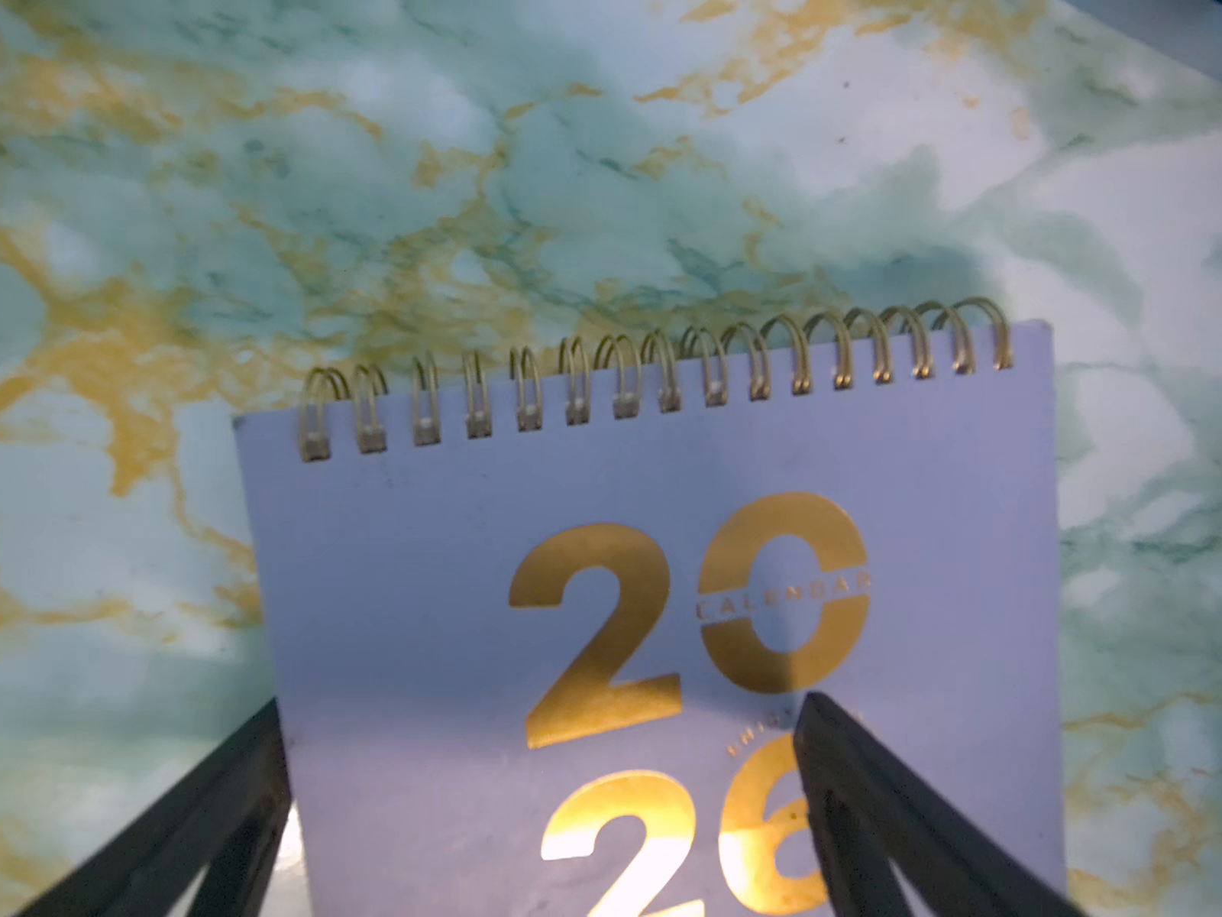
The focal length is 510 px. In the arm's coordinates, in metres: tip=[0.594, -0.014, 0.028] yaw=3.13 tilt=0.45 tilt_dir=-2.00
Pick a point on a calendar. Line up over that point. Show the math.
Calendar: pixel (657, 571)
Spot straight below the gripper: (539, 717)
Offset right in the image ≈ 0.024 m
Offset up in the image ≈ 0.024 m
Image right, in the arm's axes = (cos(yaw), sin(yaw)) = (cos(3.13), sin(3.13)) = (-1.000, 0.012)
Image up, in the arm's axes = (-sin(yaw), cos(yaw)) = (-0.012, -1.000)
Move = offset right * image right + offset up * image up = 0.024 * (-1.000, 0.012) + 0.024 * (-0.012, -1.000) = (-0.024, -0.024) m
New position = tip + move = (0.594, -0.014) + (-0.024, -0.024) = (0.570, -0.038) m
Distance to move = sqrt((-0.024)^2 + (-0.024)^2) = 0.034 m
Lined up before the move (within 0.02 m)? 0.034 >= 0.02, so no
